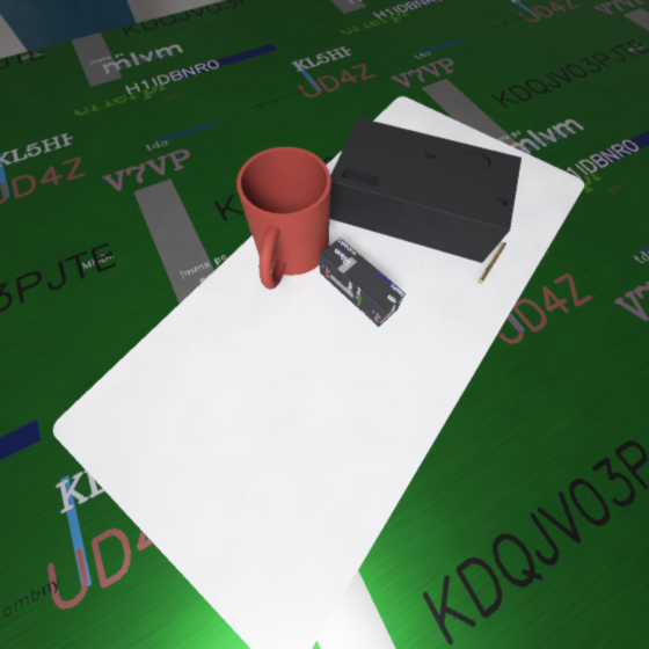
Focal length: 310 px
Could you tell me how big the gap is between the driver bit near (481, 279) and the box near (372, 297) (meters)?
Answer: 0.08
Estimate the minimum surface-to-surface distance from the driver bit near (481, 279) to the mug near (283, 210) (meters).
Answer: 0.15
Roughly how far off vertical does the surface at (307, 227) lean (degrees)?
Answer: 0
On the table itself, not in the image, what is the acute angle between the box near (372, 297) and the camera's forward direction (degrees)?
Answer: 45
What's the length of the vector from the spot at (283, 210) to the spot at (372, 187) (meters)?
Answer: 0.09
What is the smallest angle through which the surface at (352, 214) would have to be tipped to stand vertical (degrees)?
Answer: 0
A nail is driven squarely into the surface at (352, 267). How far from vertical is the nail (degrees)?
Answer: 0
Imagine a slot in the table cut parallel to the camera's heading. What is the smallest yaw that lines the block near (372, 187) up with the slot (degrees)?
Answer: 71
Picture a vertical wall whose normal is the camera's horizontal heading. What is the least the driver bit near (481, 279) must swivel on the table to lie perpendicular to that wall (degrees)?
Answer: 35
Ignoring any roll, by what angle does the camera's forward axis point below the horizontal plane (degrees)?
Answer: 68
